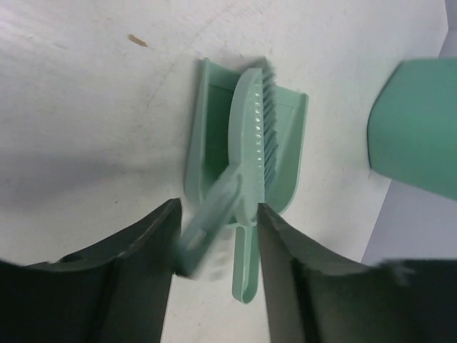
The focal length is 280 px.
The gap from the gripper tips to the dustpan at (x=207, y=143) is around 3.4 inches.
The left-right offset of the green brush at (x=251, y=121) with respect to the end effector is 0.8 inches right.
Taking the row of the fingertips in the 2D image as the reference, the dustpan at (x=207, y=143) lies above it.
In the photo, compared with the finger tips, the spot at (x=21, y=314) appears lower.
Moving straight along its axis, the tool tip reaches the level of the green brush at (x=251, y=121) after 2.7 inches.
